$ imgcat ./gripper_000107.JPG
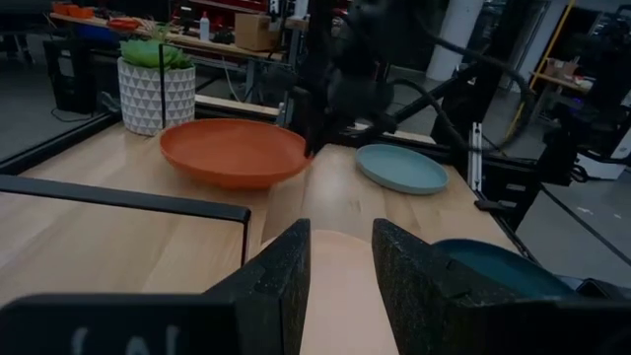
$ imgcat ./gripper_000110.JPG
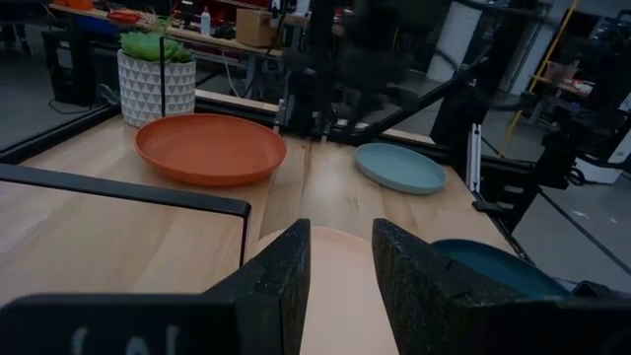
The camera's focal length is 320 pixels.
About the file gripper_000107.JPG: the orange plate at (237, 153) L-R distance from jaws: Left by 143 millimetres
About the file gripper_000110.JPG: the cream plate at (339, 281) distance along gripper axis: 214 millimetres
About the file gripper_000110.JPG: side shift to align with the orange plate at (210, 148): Left by 180 millimetres
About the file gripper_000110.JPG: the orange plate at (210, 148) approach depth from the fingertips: 390 millimetres
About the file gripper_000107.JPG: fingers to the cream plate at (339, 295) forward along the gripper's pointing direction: 196 millimetres
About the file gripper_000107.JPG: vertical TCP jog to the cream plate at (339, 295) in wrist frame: Down by 187 millimetres
